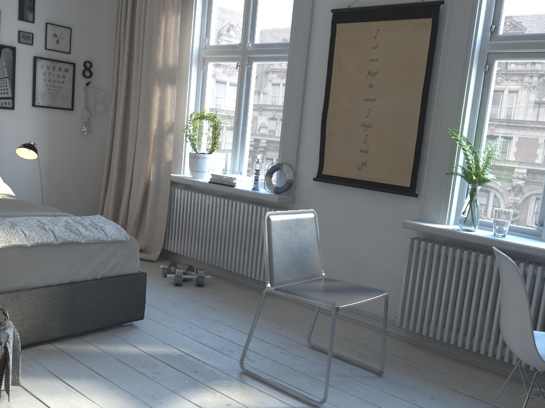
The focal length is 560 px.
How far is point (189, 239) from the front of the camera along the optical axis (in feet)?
15.0

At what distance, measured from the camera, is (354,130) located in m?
3.62

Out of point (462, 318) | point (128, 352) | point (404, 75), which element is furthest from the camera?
point (404, 75)

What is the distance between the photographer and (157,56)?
4609mm

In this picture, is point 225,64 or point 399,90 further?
point 225,64

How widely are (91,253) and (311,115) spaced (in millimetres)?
1783

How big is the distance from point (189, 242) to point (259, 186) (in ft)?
2.53

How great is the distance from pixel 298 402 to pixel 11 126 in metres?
3.53

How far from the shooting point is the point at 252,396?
2497mm

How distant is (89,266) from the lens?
9.62 feet

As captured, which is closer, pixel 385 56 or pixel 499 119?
pixel 499 119

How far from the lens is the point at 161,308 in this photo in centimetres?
359

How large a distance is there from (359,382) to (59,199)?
3469 mm

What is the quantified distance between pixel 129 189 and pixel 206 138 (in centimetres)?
84

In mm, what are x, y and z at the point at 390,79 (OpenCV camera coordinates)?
(723, -767, 3436)

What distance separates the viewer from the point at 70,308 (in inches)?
114

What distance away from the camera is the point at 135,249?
10.4 ft

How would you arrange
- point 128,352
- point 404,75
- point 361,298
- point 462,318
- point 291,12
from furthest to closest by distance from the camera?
point 291,12 > point 404,75 > point 462,318 > point 128,352 > point 361,298

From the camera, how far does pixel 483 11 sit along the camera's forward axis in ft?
10.2

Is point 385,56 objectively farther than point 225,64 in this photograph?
No

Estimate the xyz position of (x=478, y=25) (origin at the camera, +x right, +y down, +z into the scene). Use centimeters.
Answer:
(115, -99, 311)

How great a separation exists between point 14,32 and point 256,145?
217cm

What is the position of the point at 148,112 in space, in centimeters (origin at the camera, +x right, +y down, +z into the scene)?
(-102, -75, 465)
